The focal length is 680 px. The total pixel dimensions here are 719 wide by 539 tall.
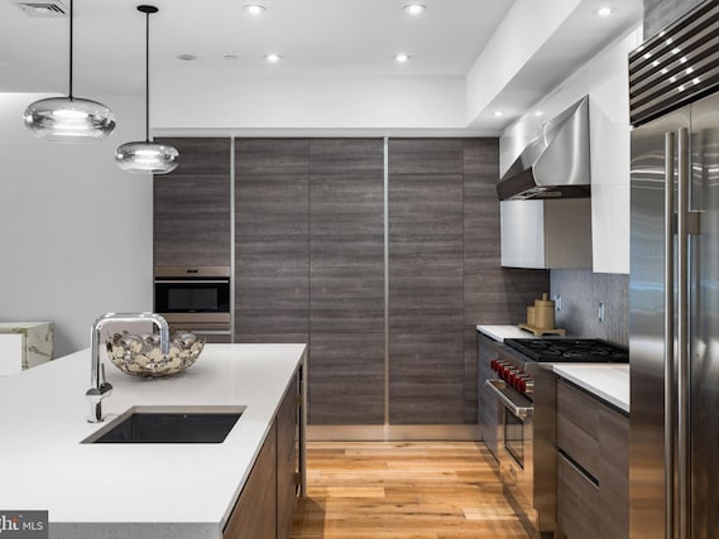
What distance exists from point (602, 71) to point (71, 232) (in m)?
4.30

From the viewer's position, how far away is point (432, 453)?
4754mm

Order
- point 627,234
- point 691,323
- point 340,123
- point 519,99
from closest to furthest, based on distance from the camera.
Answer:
1. point 691,323
2. point 627,234
3. point 519,99
4. point 340,123

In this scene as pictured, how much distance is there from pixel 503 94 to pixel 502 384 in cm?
167

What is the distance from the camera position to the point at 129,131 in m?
5.46

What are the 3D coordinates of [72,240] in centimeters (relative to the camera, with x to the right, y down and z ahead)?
(-234, -24, 554)

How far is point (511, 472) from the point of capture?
3.58 meters

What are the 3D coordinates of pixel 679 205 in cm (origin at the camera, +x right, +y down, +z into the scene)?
(79, -16, 167)

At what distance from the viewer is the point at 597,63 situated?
3071 mm

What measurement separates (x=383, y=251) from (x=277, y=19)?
6.44 ft

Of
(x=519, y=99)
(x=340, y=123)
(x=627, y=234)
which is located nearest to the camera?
(x=627, y=234)

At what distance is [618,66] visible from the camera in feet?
9.19

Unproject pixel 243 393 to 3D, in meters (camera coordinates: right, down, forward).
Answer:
(-0.42, 0.44, 2.43)

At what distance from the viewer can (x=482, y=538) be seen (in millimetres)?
3294

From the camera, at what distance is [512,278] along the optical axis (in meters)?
5.08

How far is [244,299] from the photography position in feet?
16.6

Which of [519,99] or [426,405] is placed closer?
[519,99]

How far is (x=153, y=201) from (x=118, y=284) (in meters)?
0.89

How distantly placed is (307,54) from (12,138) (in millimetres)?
2764

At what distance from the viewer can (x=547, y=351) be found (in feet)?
11.3

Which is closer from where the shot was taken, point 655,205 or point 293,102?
point 655,205

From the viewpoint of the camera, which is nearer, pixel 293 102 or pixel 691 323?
pixel 691 323

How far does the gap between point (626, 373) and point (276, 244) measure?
289 cm
